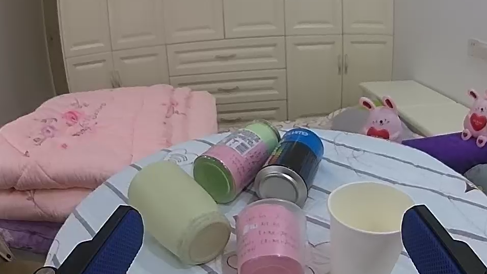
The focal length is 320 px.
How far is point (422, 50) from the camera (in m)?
1.72
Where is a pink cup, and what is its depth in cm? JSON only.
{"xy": [272, 243], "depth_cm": 23.7}
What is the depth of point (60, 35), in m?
1.82
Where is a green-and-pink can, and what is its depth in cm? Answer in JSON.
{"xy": [230, 165], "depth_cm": 35.9}
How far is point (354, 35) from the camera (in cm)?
206.3
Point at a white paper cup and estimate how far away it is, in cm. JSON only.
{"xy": [366, 213], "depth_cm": 25.7}
